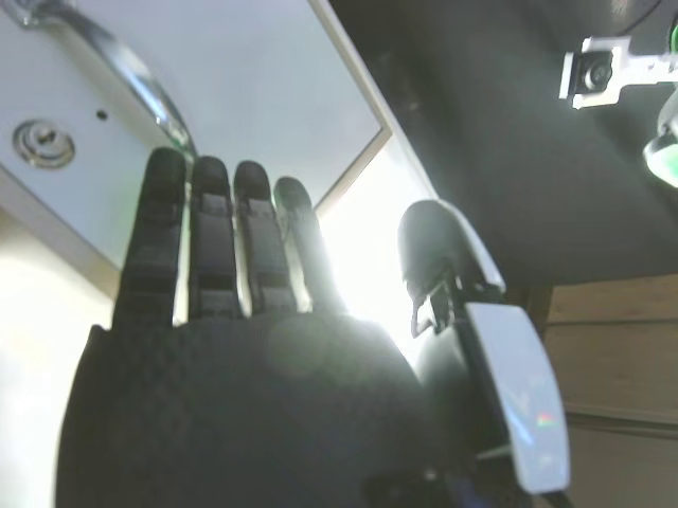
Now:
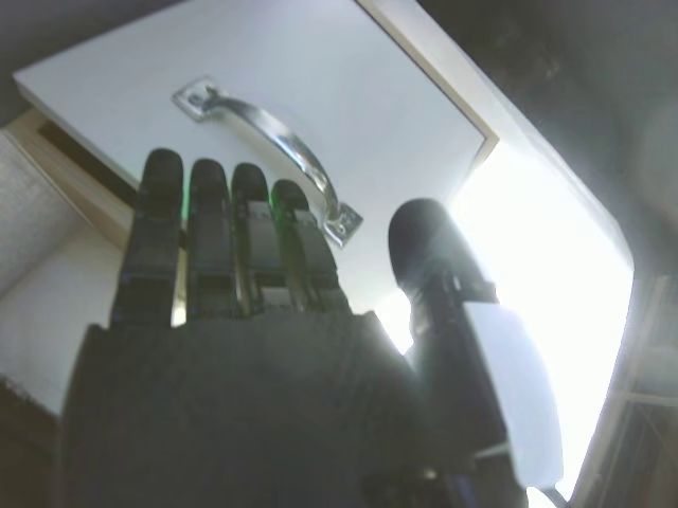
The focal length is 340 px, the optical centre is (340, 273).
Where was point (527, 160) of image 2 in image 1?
[401, 170]
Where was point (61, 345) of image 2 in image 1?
out of view
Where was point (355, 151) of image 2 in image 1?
[254, 97]
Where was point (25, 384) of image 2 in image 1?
out of view
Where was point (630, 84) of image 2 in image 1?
[484, 125]
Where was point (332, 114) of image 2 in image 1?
[232, 47]
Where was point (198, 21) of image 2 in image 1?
out of view
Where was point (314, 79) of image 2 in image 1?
[216, 0]
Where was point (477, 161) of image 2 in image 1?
[372, 147]
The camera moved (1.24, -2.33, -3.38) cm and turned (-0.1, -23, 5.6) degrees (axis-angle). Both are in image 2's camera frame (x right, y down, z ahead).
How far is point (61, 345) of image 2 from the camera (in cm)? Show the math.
In image 1: out of view, so can't triangulate
Depth by eye ≈ 34.6 cm
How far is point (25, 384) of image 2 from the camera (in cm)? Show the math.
In image 1: out of view, so can't triangulate
Depth by eye ≈ 33.6 cm
